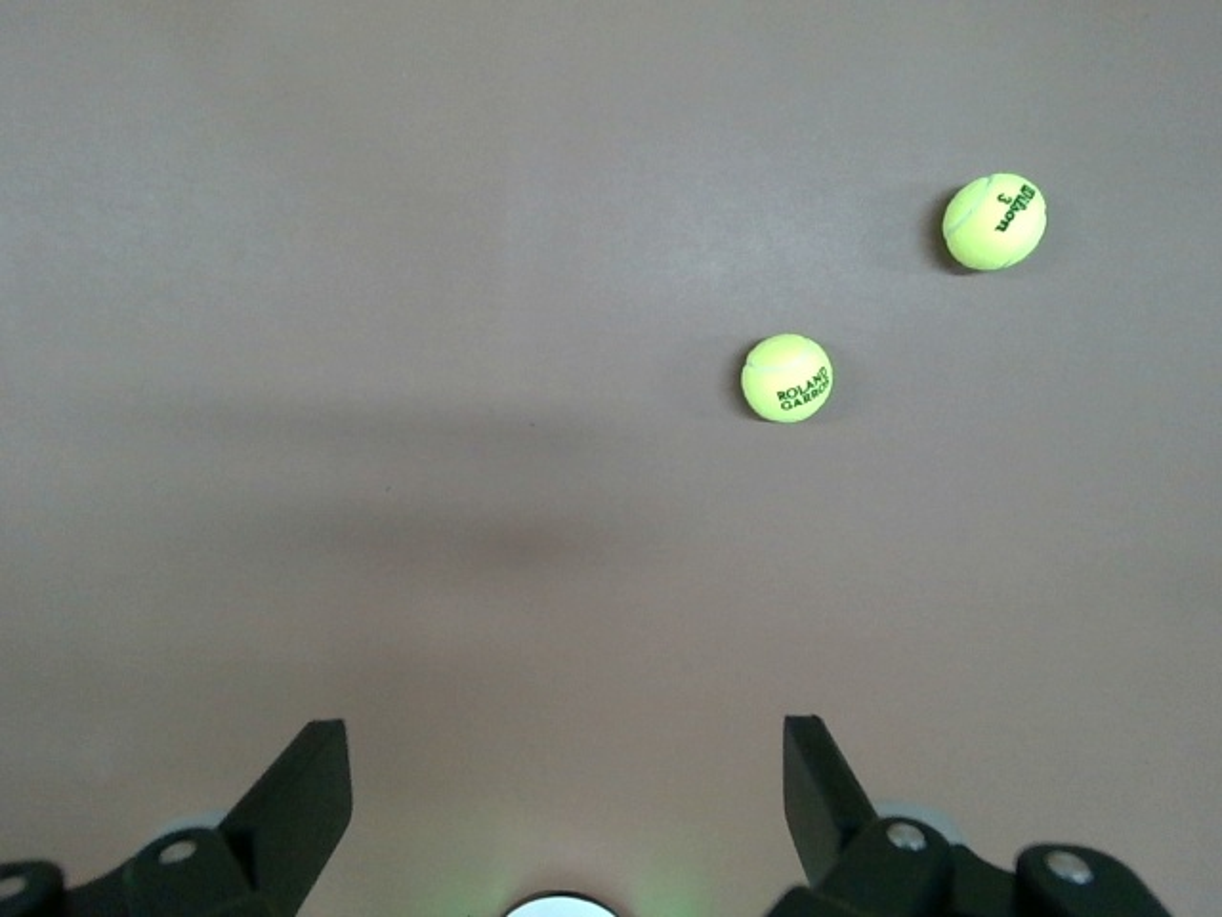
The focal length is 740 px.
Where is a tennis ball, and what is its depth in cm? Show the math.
Location: (995, 220)
Edges: (993, 174), (993, 268)
Span in pixels = 268 − 174 = 94 px
Real span ≈ 6.6 cm
Depth = focal length × real span / span in pixels = 740 × 6.6 / 94 = 52.0 cm
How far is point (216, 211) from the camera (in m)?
0.596
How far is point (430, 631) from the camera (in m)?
0.660
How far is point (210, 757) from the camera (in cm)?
69.1
